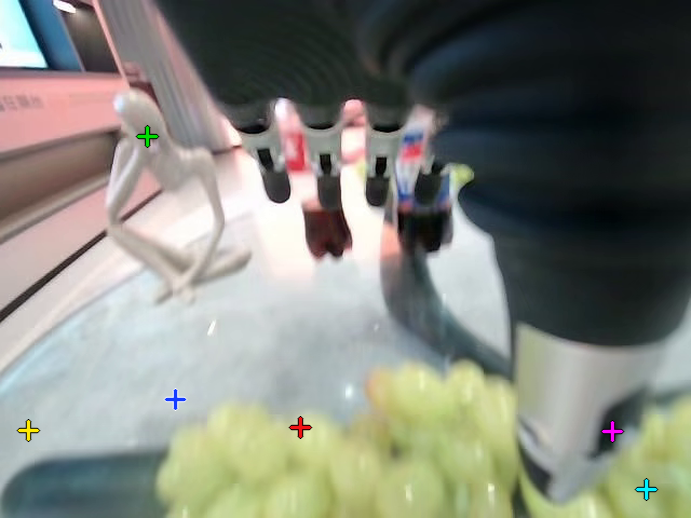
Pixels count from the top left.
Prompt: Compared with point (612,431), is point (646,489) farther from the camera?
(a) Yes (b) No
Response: (a)

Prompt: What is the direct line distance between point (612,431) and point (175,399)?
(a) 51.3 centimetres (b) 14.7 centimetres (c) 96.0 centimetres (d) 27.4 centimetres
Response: (d)

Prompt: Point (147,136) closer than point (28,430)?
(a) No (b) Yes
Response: (a)

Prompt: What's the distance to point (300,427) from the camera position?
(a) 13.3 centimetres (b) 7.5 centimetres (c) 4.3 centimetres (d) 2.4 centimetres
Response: (a)

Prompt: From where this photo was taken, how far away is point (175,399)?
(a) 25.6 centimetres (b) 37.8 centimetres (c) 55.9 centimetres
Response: (a)

